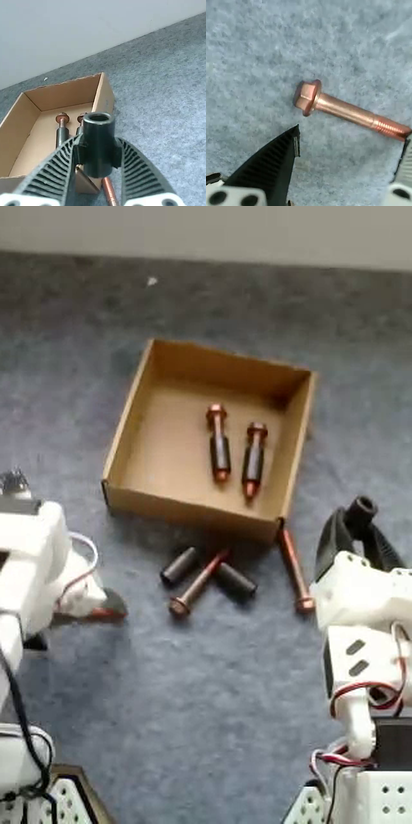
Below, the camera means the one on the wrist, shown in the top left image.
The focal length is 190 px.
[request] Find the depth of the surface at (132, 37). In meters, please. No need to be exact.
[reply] 0.44 meters
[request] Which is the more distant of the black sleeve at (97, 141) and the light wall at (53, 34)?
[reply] the light wall
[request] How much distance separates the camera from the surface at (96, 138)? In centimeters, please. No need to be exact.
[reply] 11 centimeters
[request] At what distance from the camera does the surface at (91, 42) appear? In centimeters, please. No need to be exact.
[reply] 44 centimeters
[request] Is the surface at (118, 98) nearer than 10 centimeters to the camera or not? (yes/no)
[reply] no
